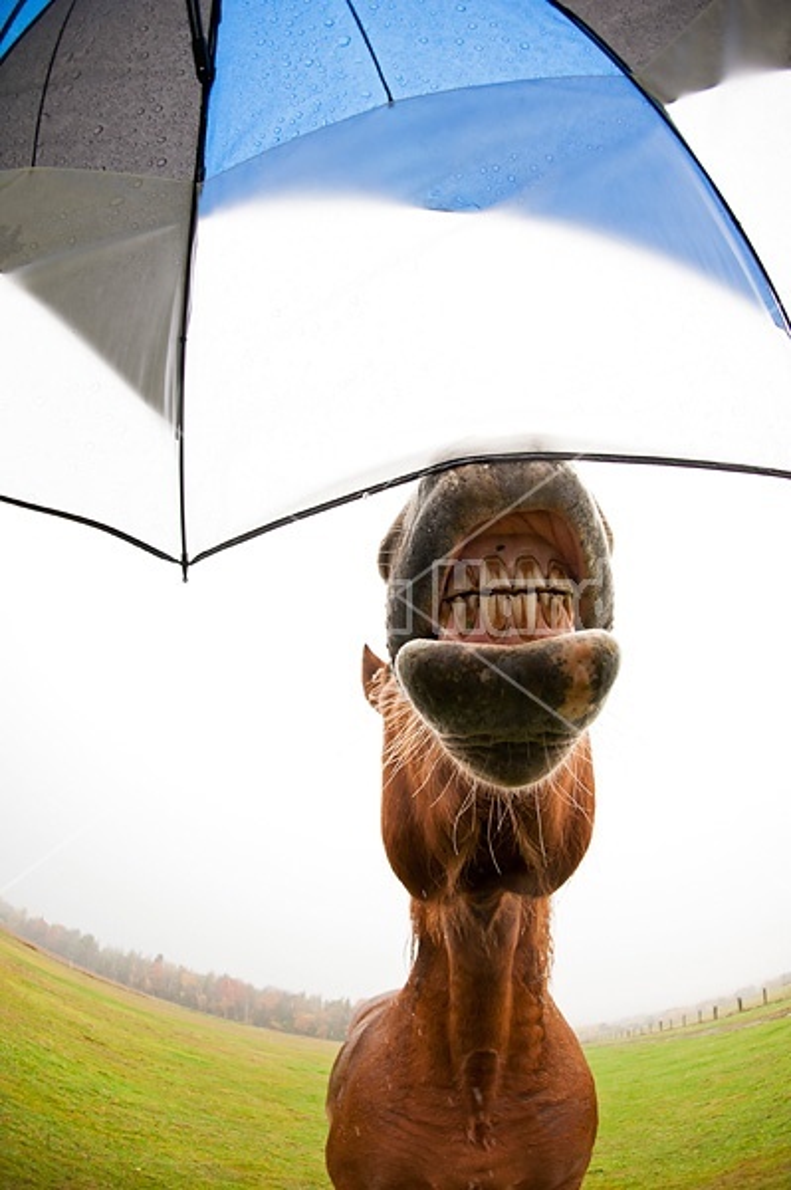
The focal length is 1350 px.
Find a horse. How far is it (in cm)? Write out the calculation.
Location: (480, 835)
Opposite edges: (456, 1187), (510, 461)
Apparent size = sqrt((510 - 456)^2 + (1187 - 461)^2) = 728 px
True size ≈ 110.0 cm
Distance from the camera = focal length * true size / apparent size = 1350 * 110.0 / 728 = 204.0 cm
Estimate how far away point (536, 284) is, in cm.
213.8
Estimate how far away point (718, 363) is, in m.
2.09
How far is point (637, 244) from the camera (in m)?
2.19
